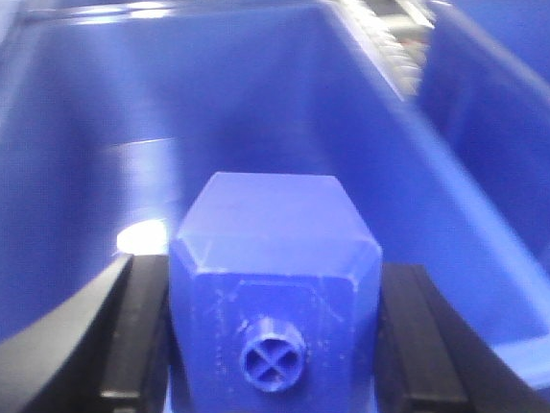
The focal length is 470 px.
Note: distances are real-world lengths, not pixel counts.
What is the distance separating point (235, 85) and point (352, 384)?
0.543 m

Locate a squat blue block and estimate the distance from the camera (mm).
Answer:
(272, 258), 90 mm

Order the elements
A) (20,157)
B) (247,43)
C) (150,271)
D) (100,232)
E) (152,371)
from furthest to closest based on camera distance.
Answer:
(247,43) → (100,232) → (20,157) → (150,271) → (152,371)

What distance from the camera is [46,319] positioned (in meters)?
0.084

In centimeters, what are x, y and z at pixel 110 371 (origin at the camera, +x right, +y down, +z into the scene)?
(-2.9, 2.9, 8.3)

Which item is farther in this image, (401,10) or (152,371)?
(401,10)

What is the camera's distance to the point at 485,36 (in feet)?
1.601

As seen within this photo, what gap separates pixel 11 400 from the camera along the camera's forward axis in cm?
6.1

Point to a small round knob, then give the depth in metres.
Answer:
(274,352), 0.092 metres

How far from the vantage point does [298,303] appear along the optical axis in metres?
0.089

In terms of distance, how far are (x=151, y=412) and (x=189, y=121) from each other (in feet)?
1.862

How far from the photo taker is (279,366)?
0.304 feet

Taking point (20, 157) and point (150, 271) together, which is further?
point (20, 157)

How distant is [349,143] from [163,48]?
0.246 metres

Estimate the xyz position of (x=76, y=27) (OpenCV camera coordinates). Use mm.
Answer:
(-221, -199, 516)

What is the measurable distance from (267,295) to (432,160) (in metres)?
0.295

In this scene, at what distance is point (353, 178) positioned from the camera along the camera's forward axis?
0.509 metres

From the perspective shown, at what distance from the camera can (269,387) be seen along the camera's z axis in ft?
0.306

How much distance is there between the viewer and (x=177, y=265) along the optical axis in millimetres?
95
